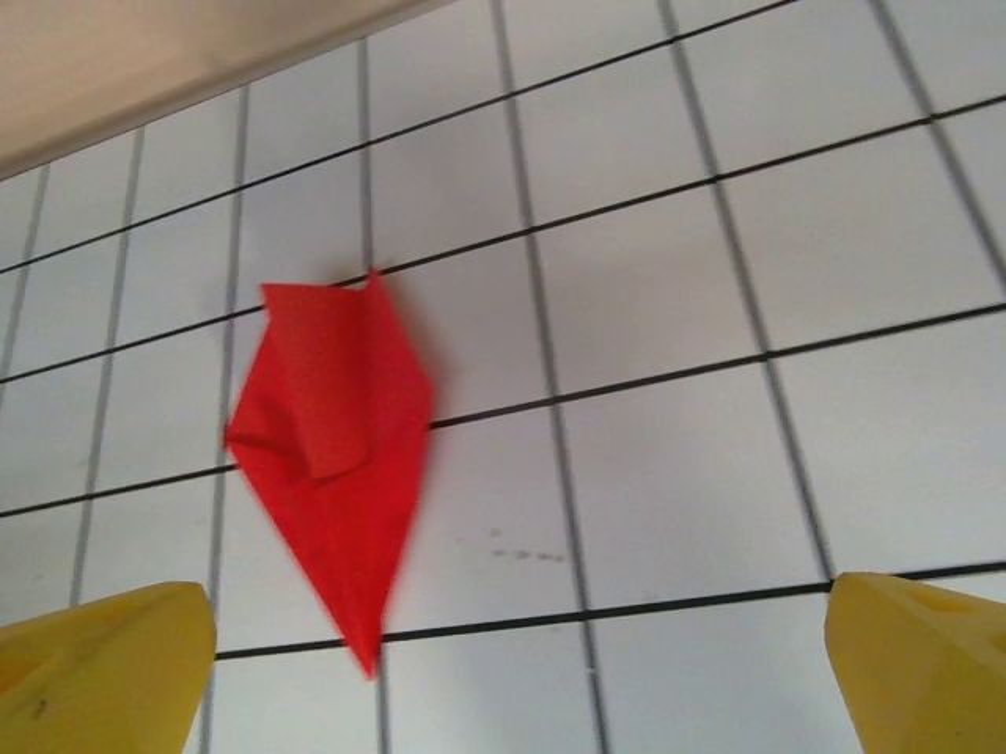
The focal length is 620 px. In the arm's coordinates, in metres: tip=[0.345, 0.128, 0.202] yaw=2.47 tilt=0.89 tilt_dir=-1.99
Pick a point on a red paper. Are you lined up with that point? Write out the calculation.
Red paper: at (330, 424)
Where the gripper would land if lowered vertically: (654, 627)
Gap right in the picture ≈ -0.145 m
Gap up in the picture ≈ 0.097 m
Picture right, in the arm's axes = (cos(yaw), sin(yaw)) = (cos(2.47), sin(2.47)) = (-0.783, 0.622)
Picture up, in the arm's axes = (-sin(yaw), cos(yaw)) = (-0.622, -0.783)
Move = gap right × picture right + gap up × picture up = -0.145 × (-0.783, 0.622) + 0.097 × (-0.622, -0.783) = (0.053, -0.166) m
New position = tip + move = (0.345, 0.128) + (0.053, -0.166) = (0.398, -0.038) m
Length of the move = √(0.053² + (-0.166)²) = 0.174 m
Lined up (within 0.02 m)? 0.174 ≥ 0.02, so no
